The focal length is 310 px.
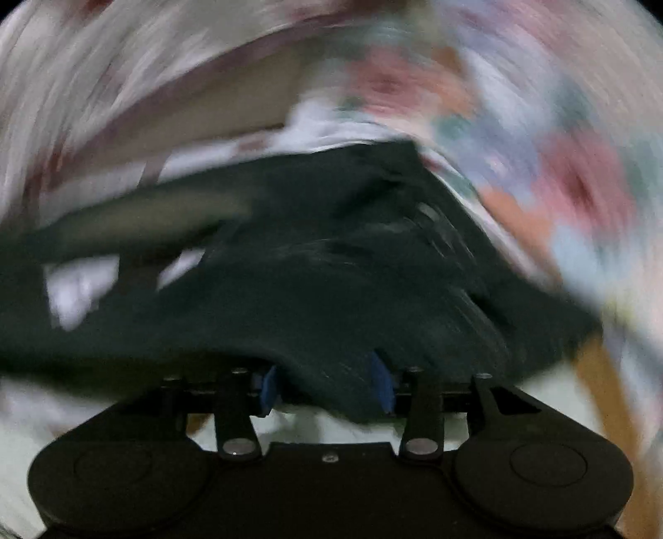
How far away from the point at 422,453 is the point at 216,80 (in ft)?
2.082

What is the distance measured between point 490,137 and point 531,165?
3.90 inches

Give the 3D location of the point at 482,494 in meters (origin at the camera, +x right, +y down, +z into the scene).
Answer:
(0.027, 0.036, 0.040)

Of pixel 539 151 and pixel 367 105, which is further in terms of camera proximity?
pixel 367 105

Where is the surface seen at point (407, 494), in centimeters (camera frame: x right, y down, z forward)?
(1.4, 3.7, 4.5)

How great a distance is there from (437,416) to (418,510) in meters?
0.033

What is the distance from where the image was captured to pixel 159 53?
0.393 meters

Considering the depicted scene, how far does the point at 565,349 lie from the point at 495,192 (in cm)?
27.6

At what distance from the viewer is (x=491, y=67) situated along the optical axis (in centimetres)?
40.7

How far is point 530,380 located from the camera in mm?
187

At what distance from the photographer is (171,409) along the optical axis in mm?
74

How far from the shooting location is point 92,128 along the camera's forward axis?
44.4 cm

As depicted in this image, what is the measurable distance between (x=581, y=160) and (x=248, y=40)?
0.579 m

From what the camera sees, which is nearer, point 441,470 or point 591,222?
point 441,470

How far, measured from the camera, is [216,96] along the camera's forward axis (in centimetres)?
49.0

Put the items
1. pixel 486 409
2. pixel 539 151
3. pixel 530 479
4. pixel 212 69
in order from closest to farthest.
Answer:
pixel 530 479, pixel 486 409, pixel 539 151, pixel 212 69

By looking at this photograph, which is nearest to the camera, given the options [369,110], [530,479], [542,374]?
[530,479]

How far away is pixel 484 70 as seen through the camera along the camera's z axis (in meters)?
0.425

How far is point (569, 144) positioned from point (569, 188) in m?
0.071

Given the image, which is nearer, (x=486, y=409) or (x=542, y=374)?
(x=486, y=409)

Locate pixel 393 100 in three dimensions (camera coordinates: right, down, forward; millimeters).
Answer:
(128, -372, 532)

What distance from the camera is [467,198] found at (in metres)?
0.399

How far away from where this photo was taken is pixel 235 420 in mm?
68
